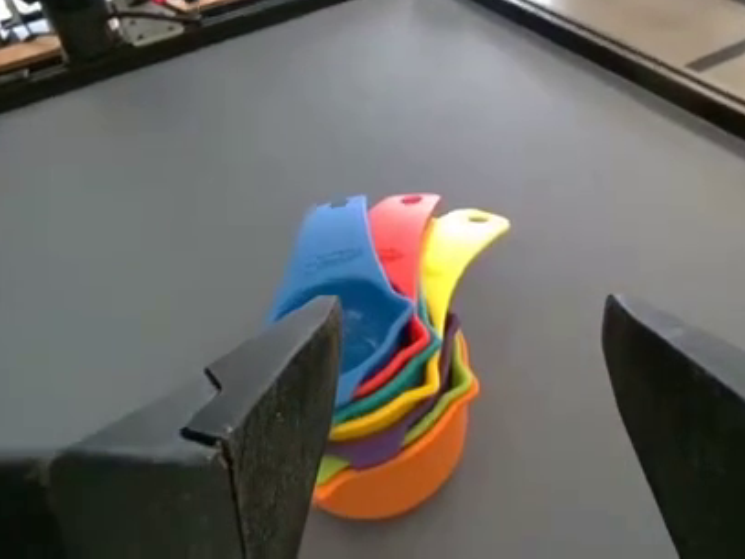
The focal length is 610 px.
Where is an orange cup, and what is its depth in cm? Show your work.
Pixel: (374, 493)
Opposite edges: (349, 518), (477, 380)
Size in the image = √((477 - 349)² + (518 - 380)²) = 188 px
Actual size ≈ 6.6 cm
Depth = focal length · actual size / size in the image = 610 · 6.6 / 188 = 21.4 cm
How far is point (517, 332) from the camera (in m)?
0.282
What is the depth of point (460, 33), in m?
0.539
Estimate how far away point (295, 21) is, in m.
0.612
